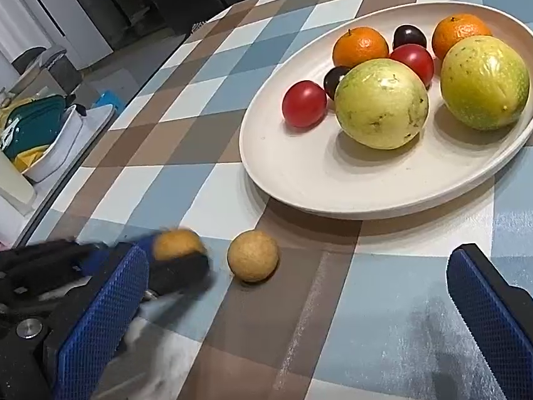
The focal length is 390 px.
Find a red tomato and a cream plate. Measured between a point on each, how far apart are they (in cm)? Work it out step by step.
Red tomato: at (305, 103), depth: about 28.6 cm
Cream plate: at (319, 172), depth: about 26.0 cm
Gap across the image: about 5.0 cm
Depth gap = 28.6 - 26.0 = 2.6 cm
Distance = sqrt(gap across the image^2 + depth gap^2) = sqrt(5.0^2 + 2.6^2) = 5.6 cm
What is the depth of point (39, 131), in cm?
85.3
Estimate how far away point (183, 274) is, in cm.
19.4
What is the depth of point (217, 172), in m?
0.320
